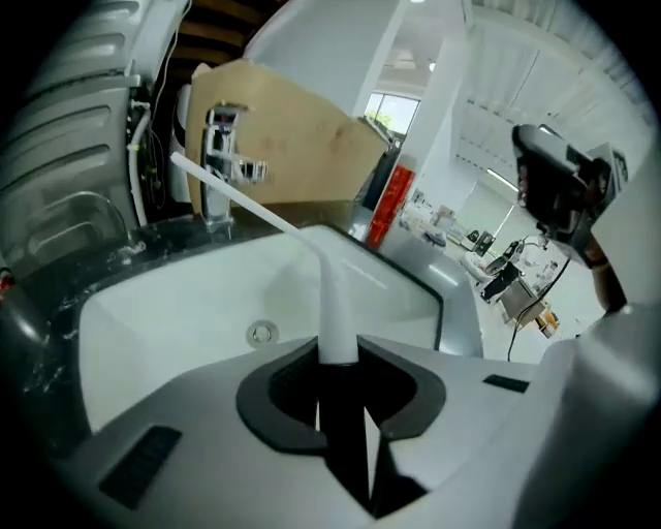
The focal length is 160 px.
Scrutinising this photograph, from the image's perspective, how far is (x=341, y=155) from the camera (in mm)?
389

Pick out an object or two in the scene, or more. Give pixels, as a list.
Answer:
- tap [221, 155]

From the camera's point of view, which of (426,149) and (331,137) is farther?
(426,149)

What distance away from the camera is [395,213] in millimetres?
416

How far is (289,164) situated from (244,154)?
0.345ft

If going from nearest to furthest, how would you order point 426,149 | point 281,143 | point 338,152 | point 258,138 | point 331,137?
point 258,138, point 281,143, point 331,137, point 338,152, point 426,149

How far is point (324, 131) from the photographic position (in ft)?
0.972

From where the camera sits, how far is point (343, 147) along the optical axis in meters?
0.367

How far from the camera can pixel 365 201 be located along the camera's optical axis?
1450 millimetres

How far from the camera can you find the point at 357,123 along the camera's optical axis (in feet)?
1.068

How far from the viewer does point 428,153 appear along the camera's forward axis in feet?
3.388

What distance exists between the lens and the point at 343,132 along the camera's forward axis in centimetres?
32.7

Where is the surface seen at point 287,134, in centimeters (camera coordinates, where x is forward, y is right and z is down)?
(25.6, -8.9, -25.9)

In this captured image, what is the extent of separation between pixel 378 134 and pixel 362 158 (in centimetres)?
9.4

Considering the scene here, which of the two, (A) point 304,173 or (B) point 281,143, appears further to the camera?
(A) point 304,173

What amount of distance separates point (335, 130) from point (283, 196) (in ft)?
0.683

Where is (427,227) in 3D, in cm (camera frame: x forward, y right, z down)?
(109.4, 74.5, -27.6)

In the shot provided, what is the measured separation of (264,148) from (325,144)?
0.501ft
